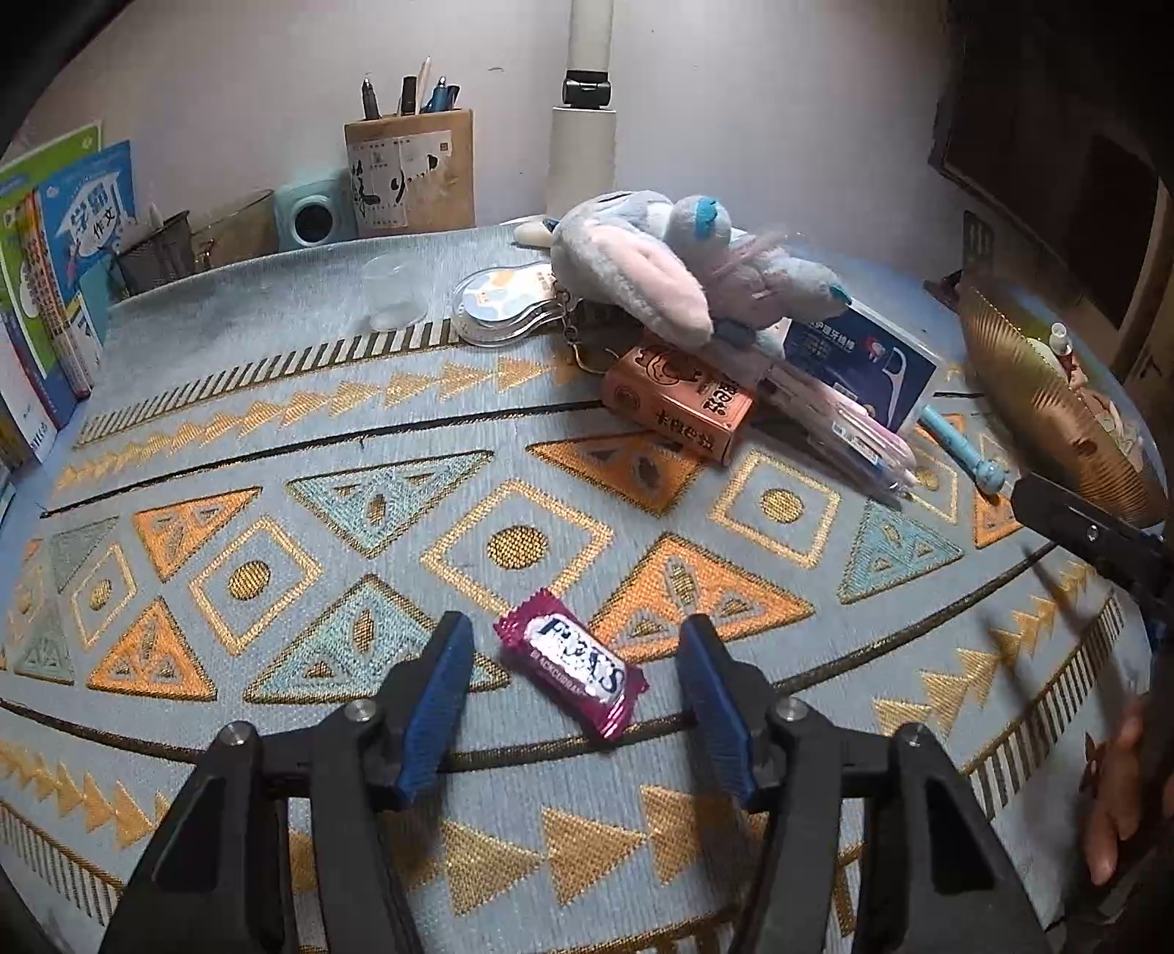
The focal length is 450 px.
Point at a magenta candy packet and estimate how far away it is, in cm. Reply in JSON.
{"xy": [572, 672], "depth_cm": 10.4}
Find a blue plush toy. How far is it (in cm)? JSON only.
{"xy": [660, 272], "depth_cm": 12.4}
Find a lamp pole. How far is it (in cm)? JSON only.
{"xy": [587, 125], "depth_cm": 22.1}
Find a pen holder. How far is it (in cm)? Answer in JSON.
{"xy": [411, 177], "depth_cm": 21.5}
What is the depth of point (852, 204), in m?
0.38
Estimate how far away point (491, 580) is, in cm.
12.9
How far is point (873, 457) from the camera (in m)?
0.15
